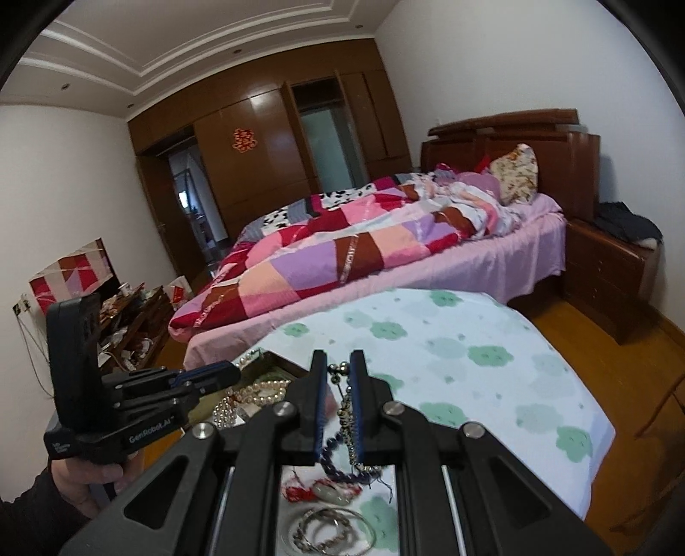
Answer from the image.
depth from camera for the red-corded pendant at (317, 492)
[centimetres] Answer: 22.4
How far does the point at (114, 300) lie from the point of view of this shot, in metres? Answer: 1.518
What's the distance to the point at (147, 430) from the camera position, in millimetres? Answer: 113
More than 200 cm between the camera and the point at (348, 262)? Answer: No.
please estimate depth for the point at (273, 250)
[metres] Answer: 1.176
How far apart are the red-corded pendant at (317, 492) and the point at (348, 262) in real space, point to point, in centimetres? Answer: 82.7
